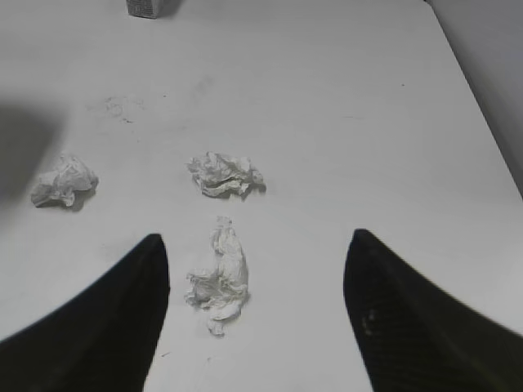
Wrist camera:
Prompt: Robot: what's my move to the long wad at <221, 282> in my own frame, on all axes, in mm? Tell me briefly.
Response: The long wad at <221, 282> is 26 millimetres to the left, 120 millimetres down and 143 millimetres forward.

